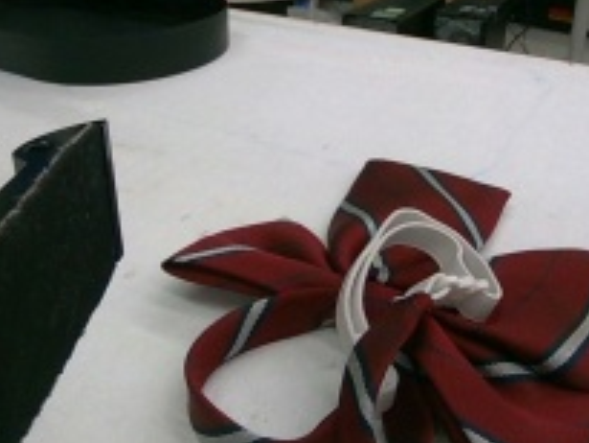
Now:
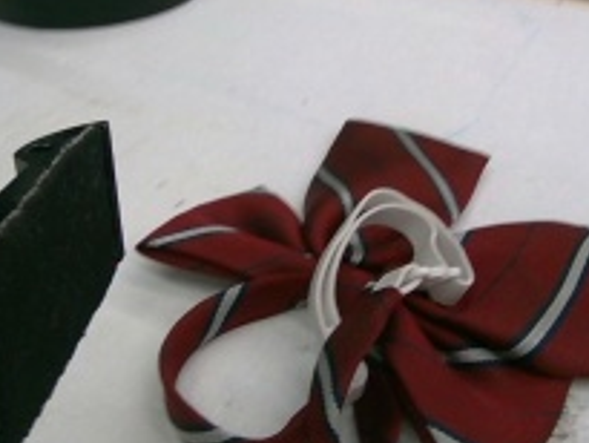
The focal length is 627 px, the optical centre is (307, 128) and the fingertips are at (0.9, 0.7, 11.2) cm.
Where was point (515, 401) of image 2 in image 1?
[551, 413]
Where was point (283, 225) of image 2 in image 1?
[307, 248]
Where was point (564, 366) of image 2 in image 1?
out of view
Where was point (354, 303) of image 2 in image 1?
[382, 313]
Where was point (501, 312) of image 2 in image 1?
[531, 328]
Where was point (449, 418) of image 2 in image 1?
[484, 422]
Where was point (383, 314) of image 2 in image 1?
[413, 317]
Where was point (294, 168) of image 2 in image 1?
[317, 203]
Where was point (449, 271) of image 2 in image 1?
[477, 283]
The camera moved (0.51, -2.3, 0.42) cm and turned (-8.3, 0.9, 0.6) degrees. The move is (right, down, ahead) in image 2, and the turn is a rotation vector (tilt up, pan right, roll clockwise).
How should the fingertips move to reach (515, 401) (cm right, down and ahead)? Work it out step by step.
In image 1: (551, 413)
Lens distortion: small
Corrected for the turn = (551, 413) rotated by (8.3, -0.9, -0.6) degrees = (530, 306)
Shift in y = 306 − 401 = -95 px
Pixels from centre = 306 − 128 = 178 px
Depth = (focal length × move down − pixels from centre × move ahead) ÷ shift = (627 × (-2.3) − 178 × 0.42) ÷ (-95) = (-1442.1 − 74.76) ÷ (-95) = -1516.86 ÷ (-95) = 16.0 cm
Right of the camera = (x − centre x) × depth ÷ focal length = (515 − 307) × 16.0 ÷ 627 = 5.3 cm
Down from the camera = (y − centre y) × depth ÷ focal length = (401 − 128) × 16.0 ÷ 627 = 7.0 cm
From the fingertips = (right, down, depth) − fingertips = (5.3, 7.0, 16.0) − (0.9, 0.7, 11.2) = (4.4, 6.3, 4.8) cm
Between the fingers? no
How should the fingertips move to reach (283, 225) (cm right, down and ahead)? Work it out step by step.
In image 1: (307, 248)
Lens distortion: small
Corrected for the turn = (307, 248) rotated by (8.3, -0.9, -0.6) degrees = (298, 156)
Shift in y = 156 − 225 = -69 px
Pixels from centre = 156 − 128 = 28 px
Depth = (focal length × move down − pixels from centre × move ahead) ÷ shift = (627 × (-2.3) − 28 × 0.42) ÷ (-69) = (-1442.1 − 11.76) ÷ (-69) = -1453.86 ÷ (-69) = 21.1 cm
Right of the camera = (x − centre x) × depth ÷ focal length = (283 − 307) × 21.1 ÷ 627 = -0.8 cm
Down from the camera = (y − centre y) × depth ÷ focal length = (225 − 128) × 21.1 ÷ 627 = 3.3 cm
From the fingertips = (right, down, depth) − fingertips = (-0.8, 3.3, 21.1) − (0.9, 0.7, 11.2) = (-1.7, 2.6, 9.9) cm
Between the fingers? no
